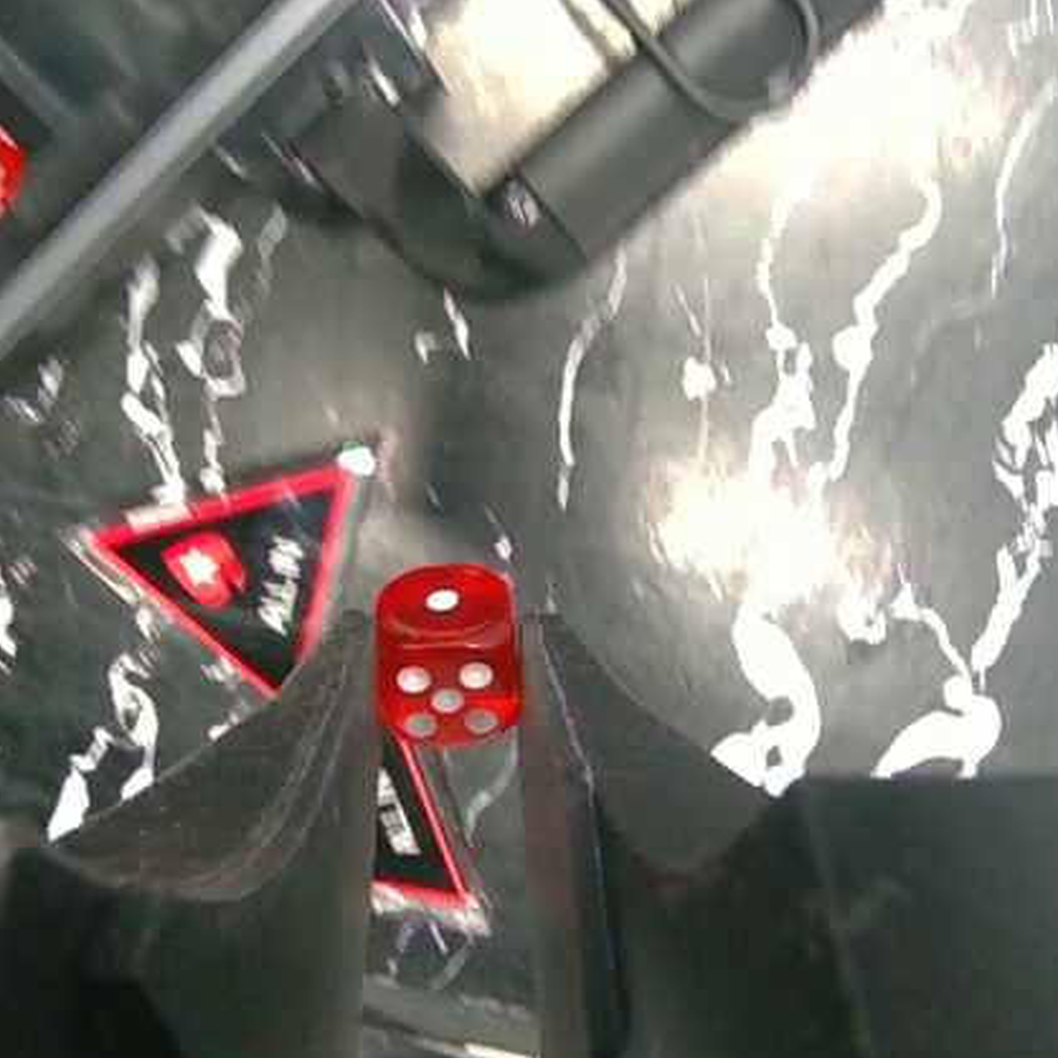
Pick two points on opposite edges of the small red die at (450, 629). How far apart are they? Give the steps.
True size ≈ 2.5 cm
Edge pixels: (450, 564), (450, 749)
Size in pixels = 749 − 564 = 185 px
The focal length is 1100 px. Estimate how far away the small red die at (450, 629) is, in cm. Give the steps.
Depth = focal length × true size / size in pixels = 1100 × 2.5 / 185 = 14.9 cm
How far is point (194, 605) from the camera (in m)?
0.239
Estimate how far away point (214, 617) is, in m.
0.239
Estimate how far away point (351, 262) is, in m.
0.225
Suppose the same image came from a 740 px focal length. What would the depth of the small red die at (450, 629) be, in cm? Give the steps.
Depth = focal length × true size / size in pixels = 740 × 2.5 / 185 = 10.0 cm
